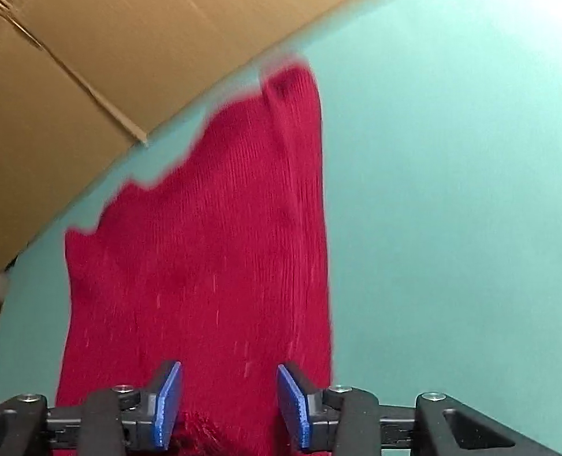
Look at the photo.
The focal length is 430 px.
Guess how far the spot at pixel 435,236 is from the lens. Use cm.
22.7
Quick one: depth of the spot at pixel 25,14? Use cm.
37.9
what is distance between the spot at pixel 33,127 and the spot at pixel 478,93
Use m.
0.496
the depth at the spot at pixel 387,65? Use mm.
326
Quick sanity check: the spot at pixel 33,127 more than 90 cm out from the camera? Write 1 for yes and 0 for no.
0
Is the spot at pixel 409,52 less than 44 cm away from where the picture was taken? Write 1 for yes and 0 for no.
1
